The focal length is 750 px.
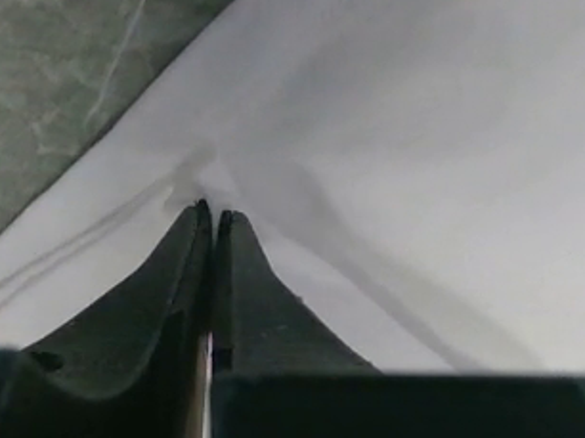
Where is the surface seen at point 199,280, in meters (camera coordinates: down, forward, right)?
(0.009, 0.111, -0.014)

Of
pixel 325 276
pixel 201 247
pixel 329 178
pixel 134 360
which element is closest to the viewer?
pixel 134 360

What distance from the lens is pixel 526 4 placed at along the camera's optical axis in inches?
5.96

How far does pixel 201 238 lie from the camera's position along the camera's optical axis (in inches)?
4.98

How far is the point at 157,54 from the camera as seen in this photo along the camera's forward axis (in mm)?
146

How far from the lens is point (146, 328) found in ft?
0.286

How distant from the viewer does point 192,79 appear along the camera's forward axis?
0.499 ft

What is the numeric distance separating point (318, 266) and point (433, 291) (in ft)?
0.124

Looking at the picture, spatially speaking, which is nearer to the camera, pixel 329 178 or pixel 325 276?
pixel 329 178

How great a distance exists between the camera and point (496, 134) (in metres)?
0.177

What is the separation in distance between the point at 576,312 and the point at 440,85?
4.20 inches

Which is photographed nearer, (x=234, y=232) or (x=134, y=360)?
(x=134, y=360)

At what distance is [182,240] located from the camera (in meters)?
0.122

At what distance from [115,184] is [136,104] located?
2.4 cm

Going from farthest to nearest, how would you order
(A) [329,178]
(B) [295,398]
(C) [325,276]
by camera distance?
1. (C) [325,276]
2. (A) [329,178]
3. (B) [295,398]

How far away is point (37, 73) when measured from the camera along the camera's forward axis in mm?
145

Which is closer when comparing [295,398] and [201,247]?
[295,398]

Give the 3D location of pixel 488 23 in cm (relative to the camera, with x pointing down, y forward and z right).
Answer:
(-4.0, 15.3, 4.0)

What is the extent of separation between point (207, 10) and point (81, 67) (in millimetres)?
28

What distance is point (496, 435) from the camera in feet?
0.110

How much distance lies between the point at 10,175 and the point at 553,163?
129mm

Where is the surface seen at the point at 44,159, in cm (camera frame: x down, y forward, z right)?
(-1.3, 16.2, -5.5)
